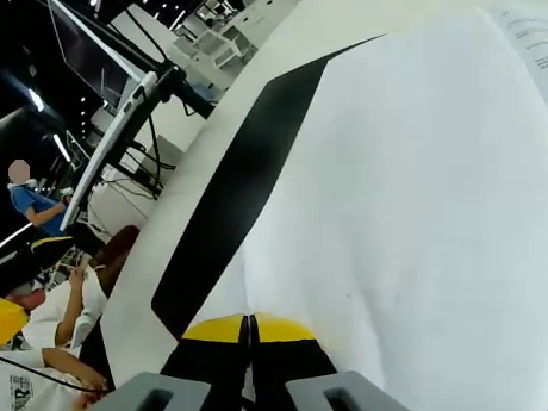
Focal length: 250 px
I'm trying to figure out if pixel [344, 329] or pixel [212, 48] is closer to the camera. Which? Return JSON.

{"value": "pixel [344, 329]"}

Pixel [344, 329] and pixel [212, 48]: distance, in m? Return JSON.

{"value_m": 3.310}

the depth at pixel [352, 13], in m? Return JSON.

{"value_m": 0.284}

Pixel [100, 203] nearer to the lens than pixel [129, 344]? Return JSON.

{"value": false}

